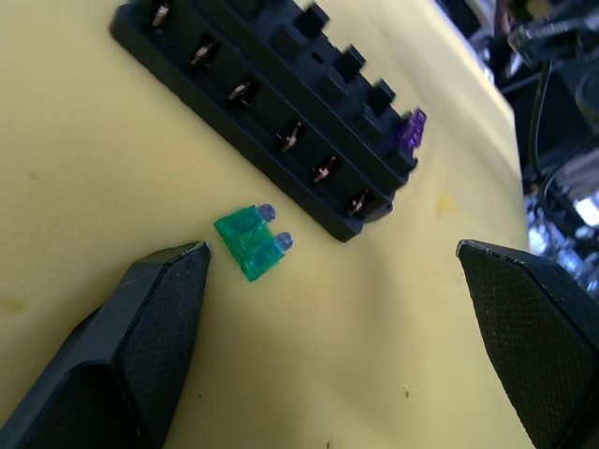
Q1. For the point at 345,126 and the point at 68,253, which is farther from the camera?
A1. The point at 345,126.

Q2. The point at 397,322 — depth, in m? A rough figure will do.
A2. 0.13 metres.

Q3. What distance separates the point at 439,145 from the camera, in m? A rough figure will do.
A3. 0.24 metres.

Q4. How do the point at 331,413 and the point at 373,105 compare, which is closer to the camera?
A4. The point at 331,413.

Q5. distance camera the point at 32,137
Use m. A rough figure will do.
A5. 0.08 metres.

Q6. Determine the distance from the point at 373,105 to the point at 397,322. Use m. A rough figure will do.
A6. 0.08 metres.

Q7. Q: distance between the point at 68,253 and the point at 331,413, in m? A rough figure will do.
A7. 0.07 metres.

